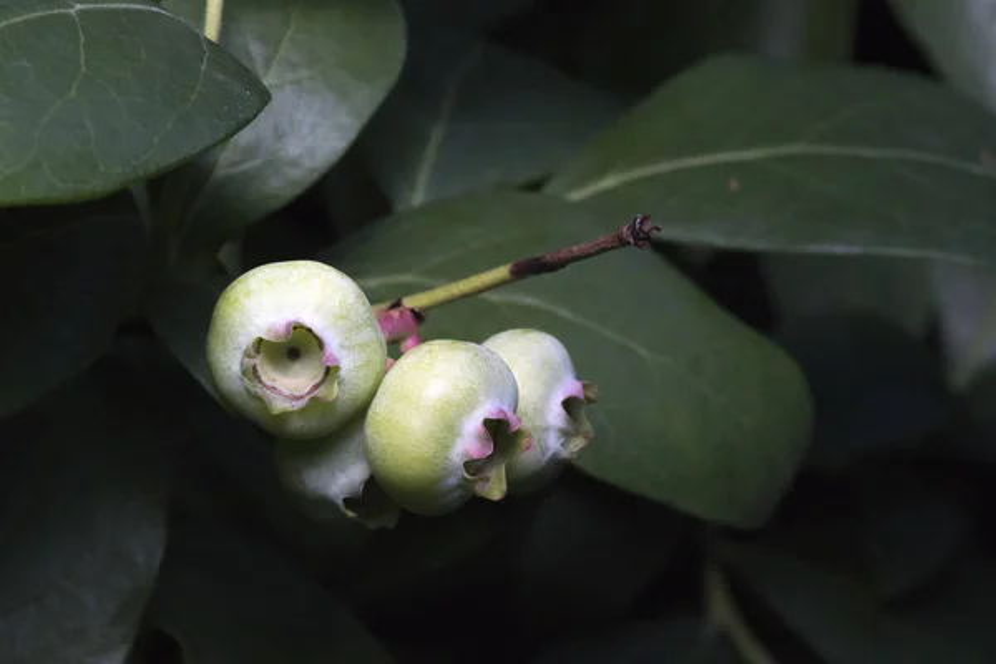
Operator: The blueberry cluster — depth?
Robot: The blueberry cluster sits about 11.8 cm away.
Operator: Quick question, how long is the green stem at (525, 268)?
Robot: 1.9 cm or so.
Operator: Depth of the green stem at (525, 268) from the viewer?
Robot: It's 12.0 cm away.
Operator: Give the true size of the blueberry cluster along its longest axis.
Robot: Maybe 2.5 cm.
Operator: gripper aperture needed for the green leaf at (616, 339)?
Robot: Just about 1.8 cm.
